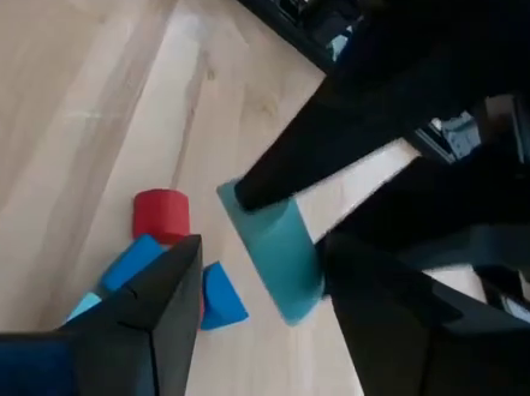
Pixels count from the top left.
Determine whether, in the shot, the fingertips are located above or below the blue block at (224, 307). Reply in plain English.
The fingertips appear above the blue block at (224, 307) in the shot.

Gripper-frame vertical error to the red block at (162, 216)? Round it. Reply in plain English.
The TCP, moving up or down in the end effector's frame to center on the red block at (162, 216), needs to go 5 cm down.

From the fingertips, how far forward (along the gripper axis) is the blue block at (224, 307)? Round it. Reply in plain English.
About 9 cm.

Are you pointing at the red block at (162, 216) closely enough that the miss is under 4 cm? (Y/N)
N.

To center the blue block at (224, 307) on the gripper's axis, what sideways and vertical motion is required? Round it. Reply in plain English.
Move 1 cm to the left and 9 cm down.

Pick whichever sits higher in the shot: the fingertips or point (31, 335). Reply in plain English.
The fingertips are higher in the shot.

